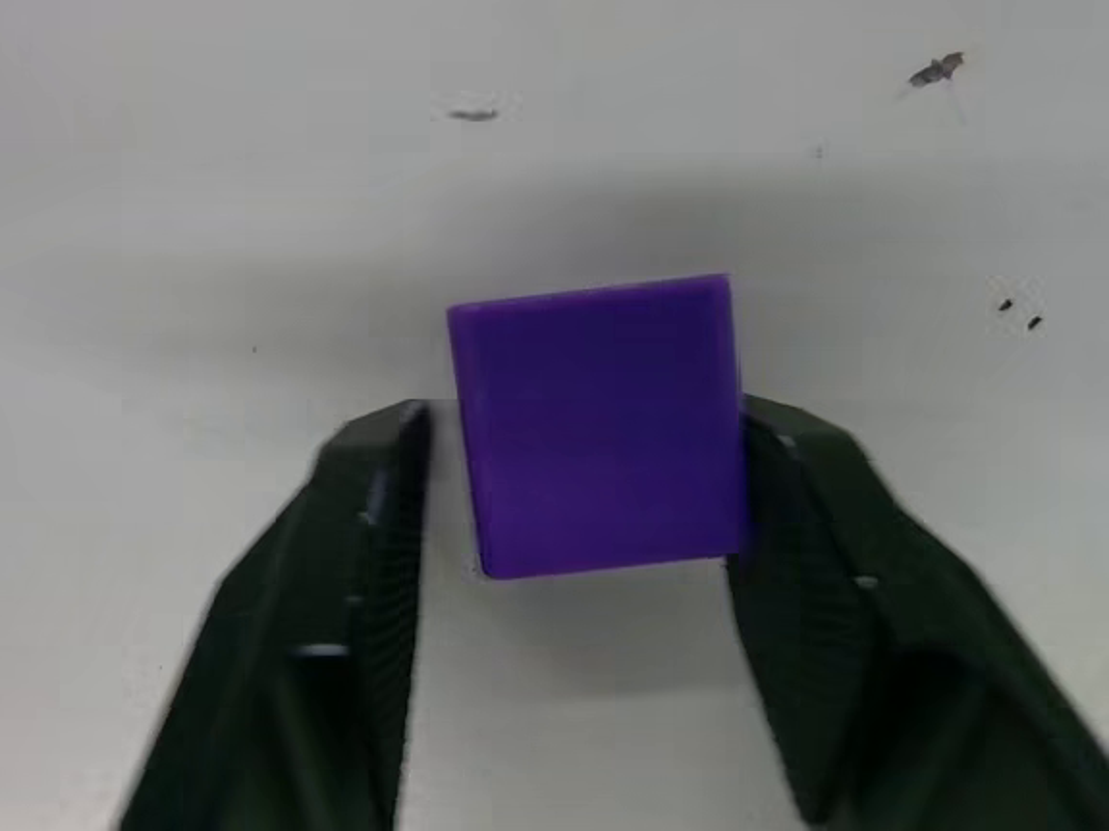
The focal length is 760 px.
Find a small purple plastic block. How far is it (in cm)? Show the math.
Pixel: (600, 396)
Edges: (465, 443), (740, 413)
Apparent size = sqrt((740 - 465)^2 + (443 - 413)^2) = 277 px
Physical size ≈ 2.9 cm
Distance from the camera = focal length * physical size / apparent size = 760 * 2.9 / 277 = 8.0 cm
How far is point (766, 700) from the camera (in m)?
0.081
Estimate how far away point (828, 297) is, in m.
0.098
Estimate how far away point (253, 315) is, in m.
0.100
